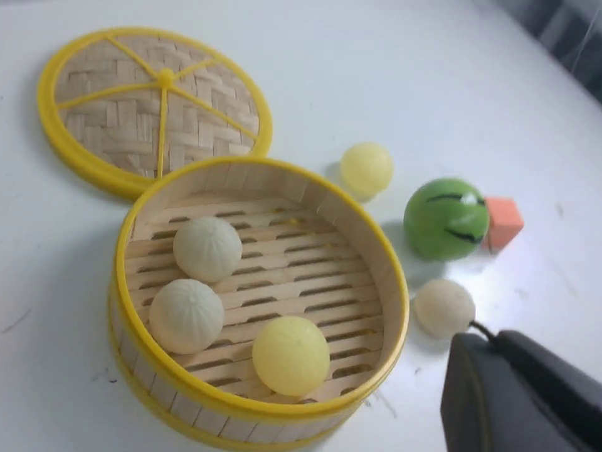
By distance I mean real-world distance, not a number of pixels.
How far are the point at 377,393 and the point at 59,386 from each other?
237mm

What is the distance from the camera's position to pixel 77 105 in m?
0.499

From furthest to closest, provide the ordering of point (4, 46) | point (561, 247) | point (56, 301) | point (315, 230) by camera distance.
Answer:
point (561, 247) > point (4, 46) > point (315, 230) > point (56, 301)

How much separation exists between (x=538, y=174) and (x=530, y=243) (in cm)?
12.0

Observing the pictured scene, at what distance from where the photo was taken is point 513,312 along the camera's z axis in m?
0.554

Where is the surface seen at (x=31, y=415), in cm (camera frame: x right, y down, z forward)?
(-17.4, 12.2, 35.7)

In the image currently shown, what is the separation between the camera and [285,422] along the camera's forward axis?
352 millimetres

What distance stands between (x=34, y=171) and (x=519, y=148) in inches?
21.97

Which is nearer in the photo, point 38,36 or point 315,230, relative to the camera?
point 315,230

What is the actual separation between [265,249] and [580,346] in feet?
1.056

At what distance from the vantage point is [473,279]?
56.4 cm

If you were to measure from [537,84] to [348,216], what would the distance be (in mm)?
500

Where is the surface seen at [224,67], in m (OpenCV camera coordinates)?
(-0.080, -0.167, 0.594)

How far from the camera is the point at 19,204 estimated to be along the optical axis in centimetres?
44.8

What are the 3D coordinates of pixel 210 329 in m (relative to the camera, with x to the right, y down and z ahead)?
(-0.061, 0.069, 0.377)

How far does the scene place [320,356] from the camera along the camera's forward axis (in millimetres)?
387

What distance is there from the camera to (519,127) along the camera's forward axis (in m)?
0.750

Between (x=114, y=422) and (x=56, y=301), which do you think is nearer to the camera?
(x=114, y=422)

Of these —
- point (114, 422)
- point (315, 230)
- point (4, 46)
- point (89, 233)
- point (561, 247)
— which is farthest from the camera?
point (561, 247)

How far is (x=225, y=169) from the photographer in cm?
46.6

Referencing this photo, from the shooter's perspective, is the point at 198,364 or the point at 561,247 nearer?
the point at 198,364

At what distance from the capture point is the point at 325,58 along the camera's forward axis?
27.85 inches

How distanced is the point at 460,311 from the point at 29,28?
503 mm
